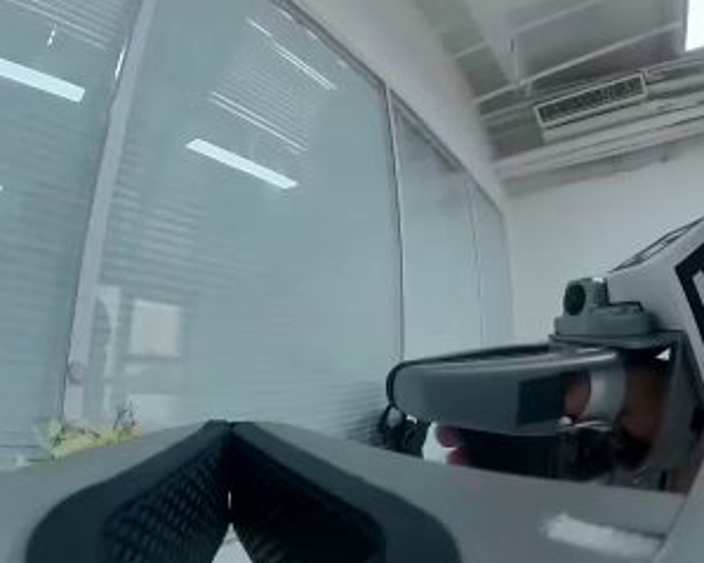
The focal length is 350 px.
Calculate the distance from point (x=309, y=8) to point (x=352, y=217). Report lengths in centimetres. Say it as you would aloud.
Seventy-nine centimetres.
Depth estimate for point (x=76, y=396), please. Report lengths in centimetres. Say it as you would aloud.
Forty-two centimetres.
distance camera point (x=352, y=217)
Report lengths in centimetres. Say it as you would aloud.
One hundred fourteen centimetres.
Can you tell how far point (x=158, y=121) is from the camera? Report lengths in centimetres. Say it as you would aloud.
Fifty-nine centimetres.
